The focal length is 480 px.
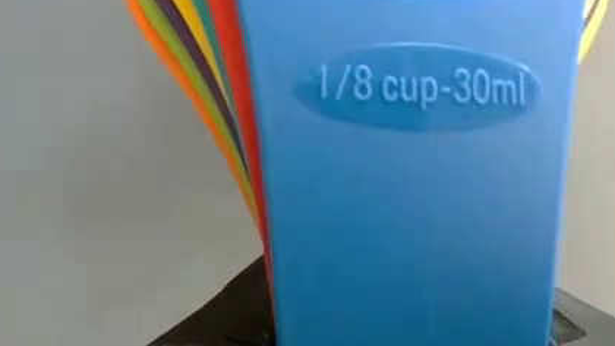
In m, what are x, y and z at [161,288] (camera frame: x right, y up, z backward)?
(-0.046, -0.037, -0.154)

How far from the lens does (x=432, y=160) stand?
0.054 meters

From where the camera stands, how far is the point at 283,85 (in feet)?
0.173

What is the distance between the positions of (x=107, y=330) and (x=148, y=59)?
0.086m

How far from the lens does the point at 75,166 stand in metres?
0.152

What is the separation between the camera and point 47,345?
0.499ft

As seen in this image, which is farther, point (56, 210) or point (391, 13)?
point (56, 210)

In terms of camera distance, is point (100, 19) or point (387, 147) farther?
point (100, 19)

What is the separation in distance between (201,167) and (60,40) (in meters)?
0.058

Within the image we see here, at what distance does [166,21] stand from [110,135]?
3.46 inches

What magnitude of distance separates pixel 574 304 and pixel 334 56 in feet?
0.164

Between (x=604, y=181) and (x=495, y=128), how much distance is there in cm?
14.3

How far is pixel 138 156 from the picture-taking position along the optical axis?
0.501ft

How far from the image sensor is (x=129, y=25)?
0.497 feet

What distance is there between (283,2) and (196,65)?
28 mm

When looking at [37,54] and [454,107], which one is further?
[37,54]

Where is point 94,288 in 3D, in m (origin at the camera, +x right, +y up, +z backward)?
(-0.067, -0.036, -0.152)

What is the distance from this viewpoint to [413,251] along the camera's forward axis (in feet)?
0.182

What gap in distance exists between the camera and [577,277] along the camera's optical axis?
6.52 inches

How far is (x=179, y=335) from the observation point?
62 millimetres

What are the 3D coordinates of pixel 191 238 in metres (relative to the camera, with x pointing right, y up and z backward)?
(-0.037, -0.021, -0.154)
